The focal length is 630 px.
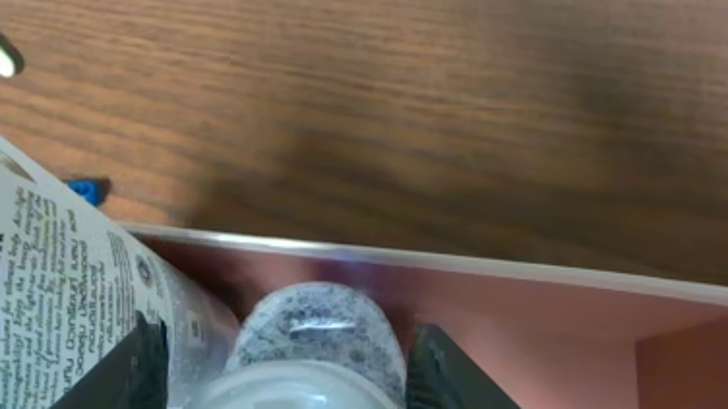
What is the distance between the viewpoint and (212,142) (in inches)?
10.92

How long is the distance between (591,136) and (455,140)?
5.5cm

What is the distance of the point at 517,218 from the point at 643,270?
0.048m

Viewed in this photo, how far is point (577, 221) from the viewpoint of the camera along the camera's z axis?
26.0 cm

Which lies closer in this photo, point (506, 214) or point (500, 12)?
point (506, 214)

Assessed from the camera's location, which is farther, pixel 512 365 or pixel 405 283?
pixel 512 365

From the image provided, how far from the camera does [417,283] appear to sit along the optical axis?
188 millimetres

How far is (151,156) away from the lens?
27.7 centimetres

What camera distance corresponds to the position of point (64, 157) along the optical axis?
0.912 ft

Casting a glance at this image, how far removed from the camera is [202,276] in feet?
0.662

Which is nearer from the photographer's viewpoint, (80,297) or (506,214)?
(80,297)

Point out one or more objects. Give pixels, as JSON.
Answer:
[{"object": "small clear plastic bottle", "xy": [312, 322]}]

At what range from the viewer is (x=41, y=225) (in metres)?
0.109

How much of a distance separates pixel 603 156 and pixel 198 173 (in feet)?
0.559

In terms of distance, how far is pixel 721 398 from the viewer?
0.175 metres

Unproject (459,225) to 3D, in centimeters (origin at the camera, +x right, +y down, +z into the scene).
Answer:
(3.7, 0.8, 26.1)

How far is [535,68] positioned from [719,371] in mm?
148

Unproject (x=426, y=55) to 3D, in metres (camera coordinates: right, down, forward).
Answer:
(0.028, -0.068, 0.287)
